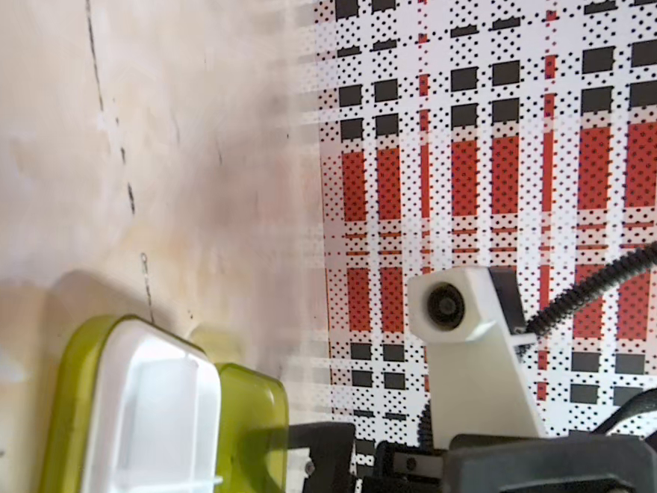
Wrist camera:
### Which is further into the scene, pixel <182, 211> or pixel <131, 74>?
pixel <182, 211>

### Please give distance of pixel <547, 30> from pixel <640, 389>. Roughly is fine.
32 centimetres

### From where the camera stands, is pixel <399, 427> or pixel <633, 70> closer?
pixel <633, 70>

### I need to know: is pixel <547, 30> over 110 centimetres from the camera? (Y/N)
N

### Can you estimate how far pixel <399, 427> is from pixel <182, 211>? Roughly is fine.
49 centimetres

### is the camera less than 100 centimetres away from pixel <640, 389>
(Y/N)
Y

